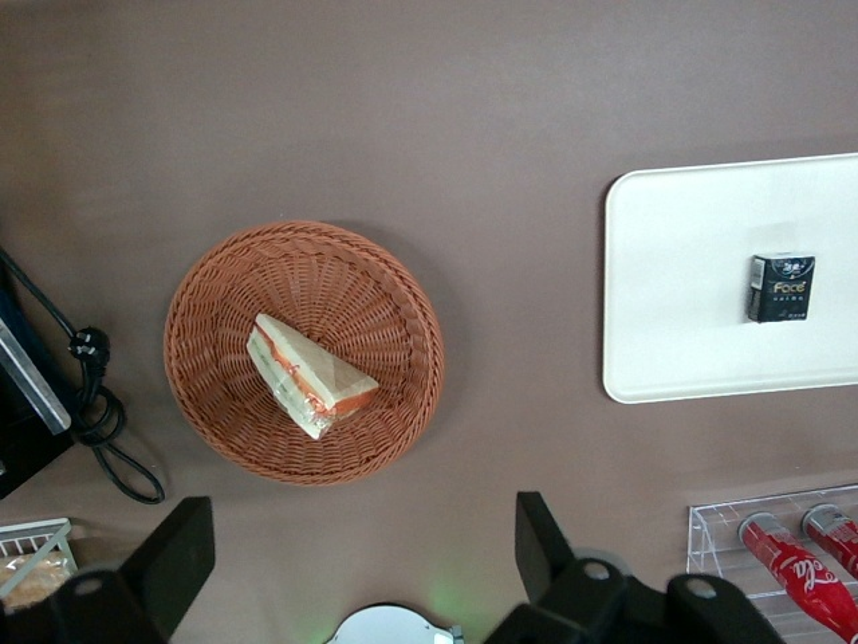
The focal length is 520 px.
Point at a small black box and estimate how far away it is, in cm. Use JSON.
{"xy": [780, 287], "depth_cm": 55.8}
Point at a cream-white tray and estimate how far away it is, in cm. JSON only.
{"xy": [684, 297], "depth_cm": 58.7}
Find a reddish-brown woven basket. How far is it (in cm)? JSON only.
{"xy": [221, 282], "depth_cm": 54.6}
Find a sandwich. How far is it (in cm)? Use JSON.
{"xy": [310, 374], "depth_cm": 50.0}
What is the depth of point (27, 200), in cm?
54.4
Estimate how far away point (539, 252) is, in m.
0.571
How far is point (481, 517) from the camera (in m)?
0.667
